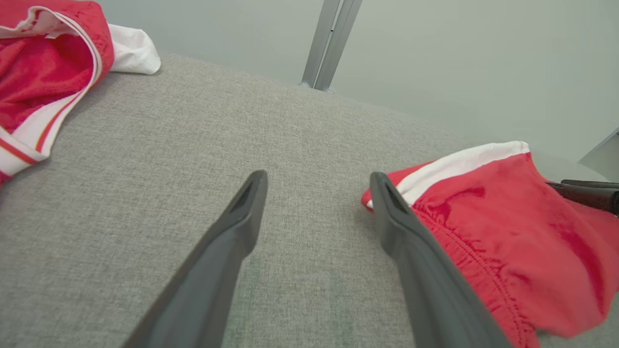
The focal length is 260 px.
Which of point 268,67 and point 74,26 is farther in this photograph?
point 268,67

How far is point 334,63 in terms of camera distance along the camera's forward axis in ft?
2.00

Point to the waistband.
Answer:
[448,237]

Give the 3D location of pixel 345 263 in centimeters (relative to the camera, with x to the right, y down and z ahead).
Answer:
(2.2, 5.4, 15.7)

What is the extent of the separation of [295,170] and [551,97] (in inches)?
34.28

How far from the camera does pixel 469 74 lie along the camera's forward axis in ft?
2.08

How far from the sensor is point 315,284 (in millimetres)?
143

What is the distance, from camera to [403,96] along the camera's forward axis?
67.3 centimetres

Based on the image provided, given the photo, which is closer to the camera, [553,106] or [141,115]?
[141,115]

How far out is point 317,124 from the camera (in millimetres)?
261

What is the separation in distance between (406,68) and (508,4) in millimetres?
241

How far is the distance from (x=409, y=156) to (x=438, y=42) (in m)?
0.47

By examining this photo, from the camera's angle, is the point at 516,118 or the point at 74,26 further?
the point at 516,118

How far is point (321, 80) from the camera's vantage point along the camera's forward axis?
2.097 ft

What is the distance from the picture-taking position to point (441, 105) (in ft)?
2.28

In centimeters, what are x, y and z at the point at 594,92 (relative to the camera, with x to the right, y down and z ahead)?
(81.3, -23.2, 67.7)

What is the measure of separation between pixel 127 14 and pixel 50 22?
444 millimetres

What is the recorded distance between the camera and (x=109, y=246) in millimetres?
127
